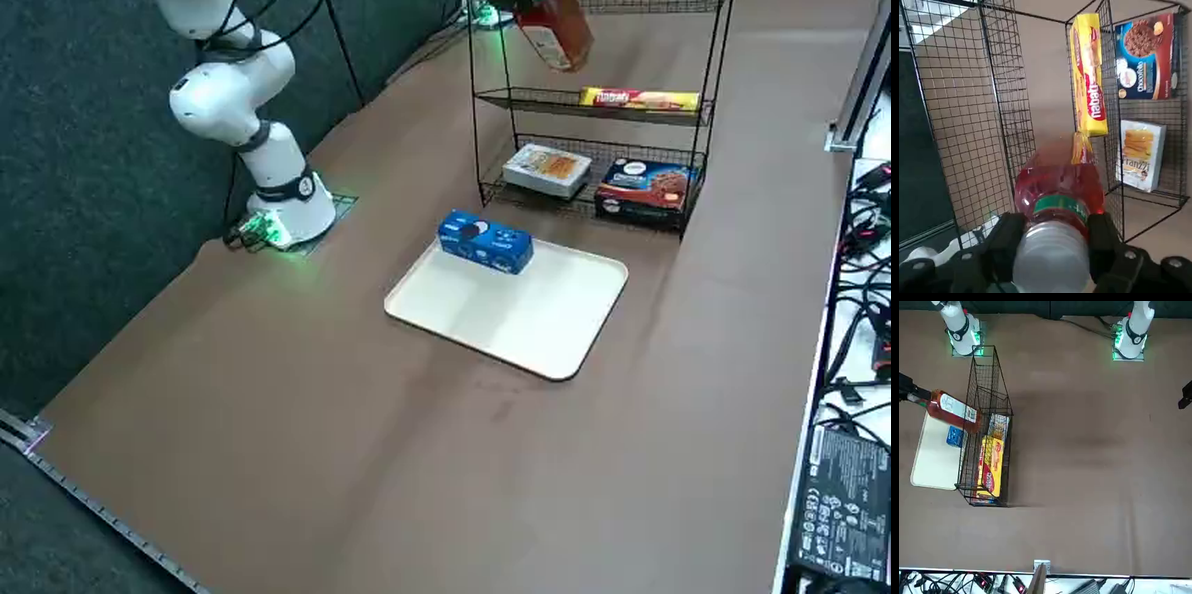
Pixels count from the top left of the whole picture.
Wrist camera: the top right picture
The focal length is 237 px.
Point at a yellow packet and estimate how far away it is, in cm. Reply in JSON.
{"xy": [1089, 76], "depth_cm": 38.5}
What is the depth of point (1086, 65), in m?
0.39
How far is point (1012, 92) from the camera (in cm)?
89.3
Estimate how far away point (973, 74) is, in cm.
104.2
